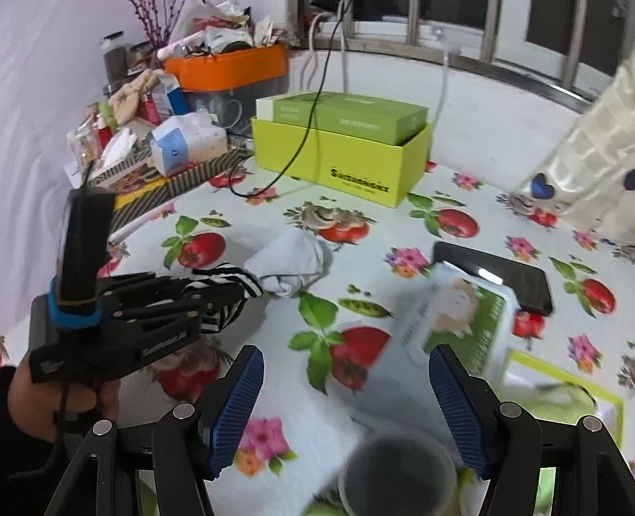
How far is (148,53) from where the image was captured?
2.373ft

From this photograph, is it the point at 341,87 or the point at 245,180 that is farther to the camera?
the point at 341,87

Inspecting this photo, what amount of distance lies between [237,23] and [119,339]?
0.669 m

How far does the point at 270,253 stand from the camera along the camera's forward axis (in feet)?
1.000

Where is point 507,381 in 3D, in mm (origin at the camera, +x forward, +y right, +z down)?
(223, 175, 114)

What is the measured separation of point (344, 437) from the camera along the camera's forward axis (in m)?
0.207

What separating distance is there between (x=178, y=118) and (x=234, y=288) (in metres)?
0.455

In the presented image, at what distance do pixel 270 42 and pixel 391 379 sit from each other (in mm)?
648

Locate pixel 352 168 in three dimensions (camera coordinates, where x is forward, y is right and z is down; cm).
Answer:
(42.0, 4.8, -12.9)

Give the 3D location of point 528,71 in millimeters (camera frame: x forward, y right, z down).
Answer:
(346, 346, -326)

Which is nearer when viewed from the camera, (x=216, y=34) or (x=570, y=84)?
(x=570, y=84)

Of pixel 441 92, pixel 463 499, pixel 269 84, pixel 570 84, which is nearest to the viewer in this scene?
pixel 463 499

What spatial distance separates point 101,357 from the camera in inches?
5.08

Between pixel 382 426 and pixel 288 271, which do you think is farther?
pixel 288 271

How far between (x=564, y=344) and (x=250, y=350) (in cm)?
33.4

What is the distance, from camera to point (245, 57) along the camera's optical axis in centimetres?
49.0

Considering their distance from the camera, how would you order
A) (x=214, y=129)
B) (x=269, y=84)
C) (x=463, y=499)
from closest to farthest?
(x=463, y=499) < (x=214, y=129) < (x=269, y=84)

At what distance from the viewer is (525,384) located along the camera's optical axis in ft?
0.715

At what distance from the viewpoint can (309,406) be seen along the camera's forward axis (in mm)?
228

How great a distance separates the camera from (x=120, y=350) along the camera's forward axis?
138mm

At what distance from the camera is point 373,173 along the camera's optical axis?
0.405 meters

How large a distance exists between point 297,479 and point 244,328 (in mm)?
151

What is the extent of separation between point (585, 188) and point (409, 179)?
0.953ft
